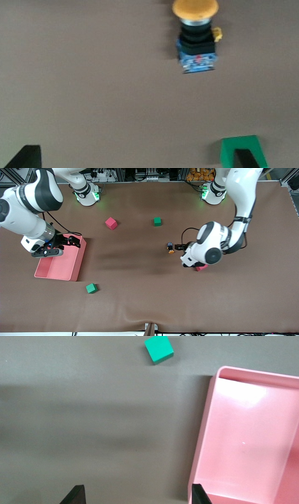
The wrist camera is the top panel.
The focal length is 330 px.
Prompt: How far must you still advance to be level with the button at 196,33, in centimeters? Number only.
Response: 13.8

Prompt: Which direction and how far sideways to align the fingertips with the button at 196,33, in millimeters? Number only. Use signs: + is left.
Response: -45

